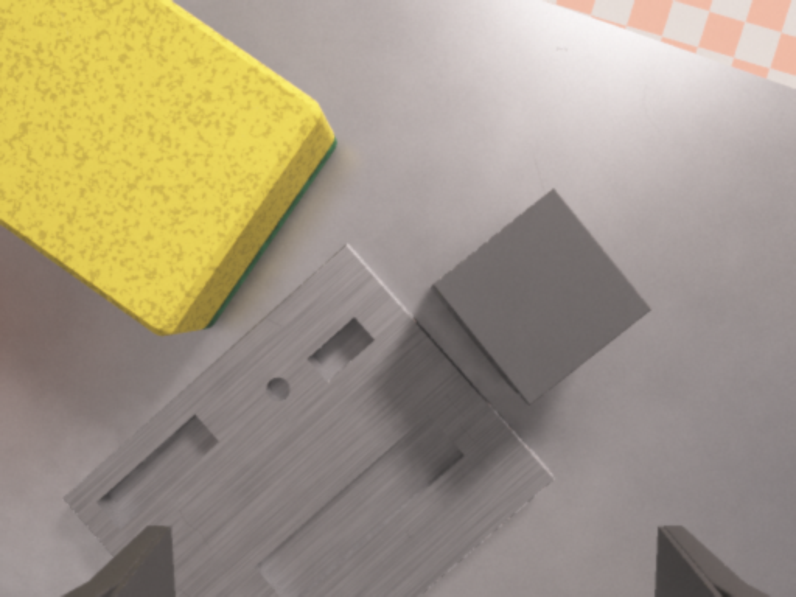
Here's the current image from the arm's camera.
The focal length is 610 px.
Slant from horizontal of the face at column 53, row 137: 0°
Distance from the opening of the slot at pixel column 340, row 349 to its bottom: 0.01 meters
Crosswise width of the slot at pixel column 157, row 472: 0.01 meters
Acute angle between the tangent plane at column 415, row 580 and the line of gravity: 90°
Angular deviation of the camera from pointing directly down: 2°
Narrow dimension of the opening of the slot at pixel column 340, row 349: 0.01 meters
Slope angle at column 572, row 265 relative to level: 0°
